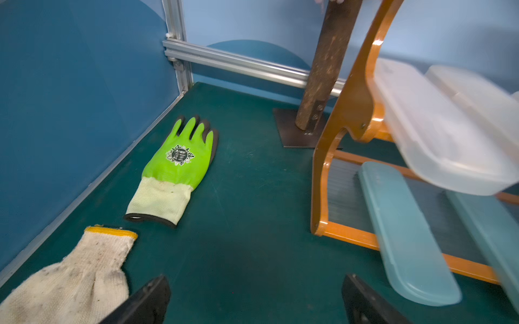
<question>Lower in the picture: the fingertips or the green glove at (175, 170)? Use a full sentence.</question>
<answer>The fingertips are lower in the picture.</answer>
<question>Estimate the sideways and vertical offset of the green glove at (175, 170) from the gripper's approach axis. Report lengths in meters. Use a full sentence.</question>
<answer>In the end effector's frame, pointing the fingers straight at the green glove at (175, 170) calls for a shift of 0.125 m to the left and 0.038 m down.</answer>
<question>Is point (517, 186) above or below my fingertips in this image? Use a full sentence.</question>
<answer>In the image, point (517, 186) is above the fingertips.</answer>
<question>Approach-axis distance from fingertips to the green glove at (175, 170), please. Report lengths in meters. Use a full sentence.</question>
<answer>The axial distance from the jaws to the green glove at (175, 170) is 0.189 m.</answer>
